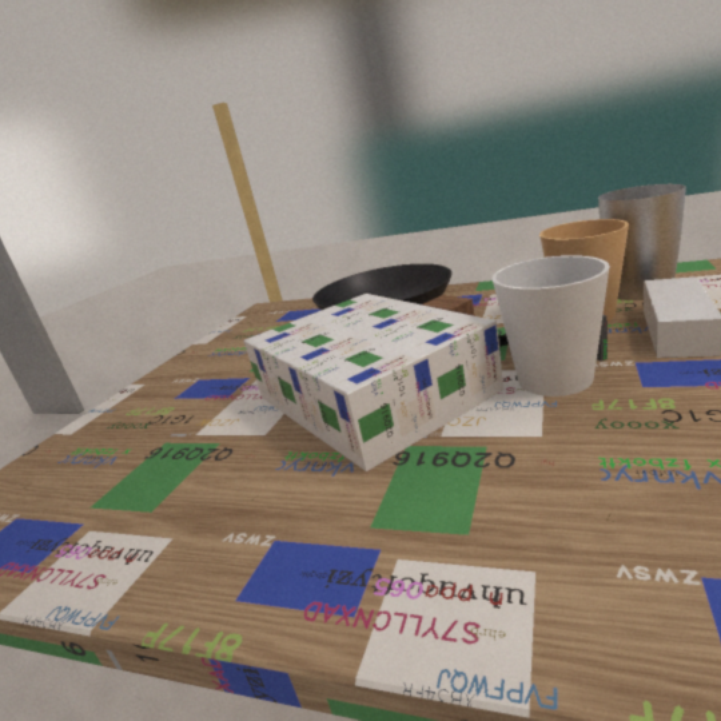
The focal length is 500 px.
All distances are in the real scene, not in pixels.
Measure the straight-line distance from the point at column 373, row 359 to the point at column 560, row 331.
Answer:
Roughly 14 centimeters
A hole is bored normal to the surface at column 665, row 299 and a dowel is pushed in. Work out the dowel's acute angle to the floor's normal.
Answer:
Roughly 0°
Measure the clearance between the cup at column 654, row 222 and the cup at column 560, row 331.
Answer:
Roughly 15 centimeters
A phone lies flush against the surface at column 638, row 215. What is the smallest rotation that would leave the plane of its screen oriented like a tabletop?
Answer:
Roughly 88°
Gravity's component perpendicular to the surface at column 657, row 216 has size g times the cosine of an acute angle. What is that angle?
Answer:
Roughly 88°
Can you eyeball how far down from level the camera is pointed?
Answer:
Roughly 22°
